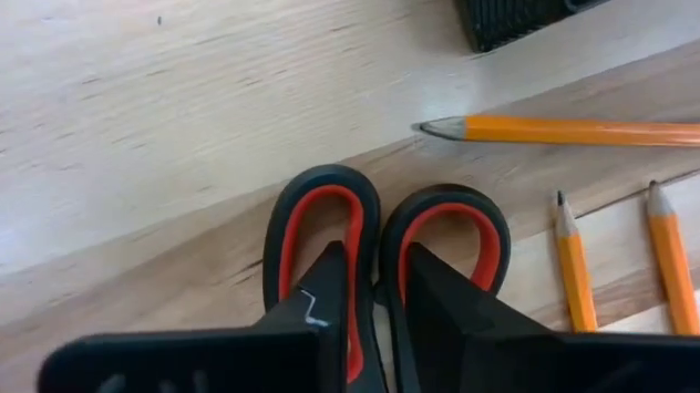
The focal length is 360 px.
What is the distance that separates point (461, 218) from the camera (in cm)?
9.8

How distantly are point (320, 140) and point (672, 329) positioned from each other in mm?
129

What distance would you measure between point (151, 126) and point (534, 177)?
101 millimetres

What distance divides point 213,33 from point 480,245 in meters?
0.086

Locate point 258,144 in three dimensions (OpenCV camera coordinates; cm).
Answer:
(-2.3, -1.3, 9.0)

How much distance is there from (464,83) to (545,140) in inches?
1.07

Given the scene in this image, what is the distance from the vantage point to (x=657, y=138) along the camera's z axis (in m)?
0.098

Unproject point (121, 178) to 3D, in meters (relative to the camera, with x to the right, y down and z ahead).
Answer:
(-0.057, -0.004, 0.089)

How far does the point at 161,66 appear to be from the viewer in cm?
8.5

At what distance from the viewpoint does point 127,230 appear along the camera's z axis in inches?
3.59

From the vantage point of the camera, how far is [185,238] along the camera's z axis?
9.3cm

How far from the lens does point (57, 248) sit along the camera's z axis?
90 mm

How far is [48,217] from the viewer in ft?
0.290

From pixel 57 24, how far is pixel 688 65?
0.160m

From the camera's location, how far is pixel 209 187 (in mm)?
91

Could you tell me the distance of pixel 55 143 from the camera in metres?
0.086

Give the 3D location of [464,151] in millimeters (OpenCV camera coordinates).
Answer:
(31, -12, 95)

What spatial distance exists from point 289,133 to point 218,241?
0.034 m
